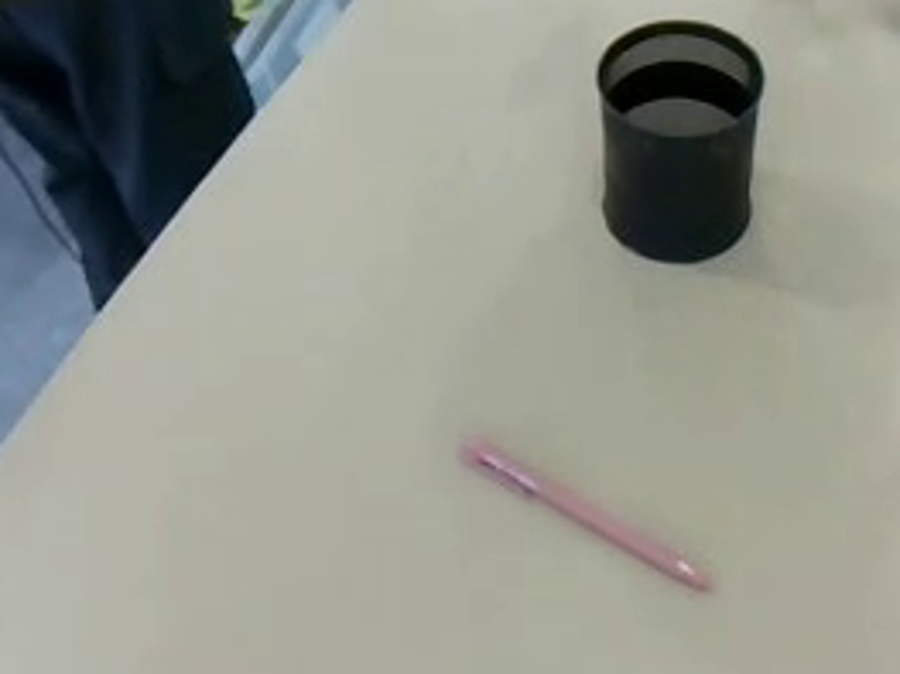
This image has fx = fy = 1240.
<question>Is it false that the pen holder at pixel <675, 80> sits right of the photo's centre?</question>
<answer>no</answer>
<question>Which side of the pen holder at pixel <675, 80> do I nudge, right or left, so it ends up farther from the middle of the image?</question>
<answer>left</answer>
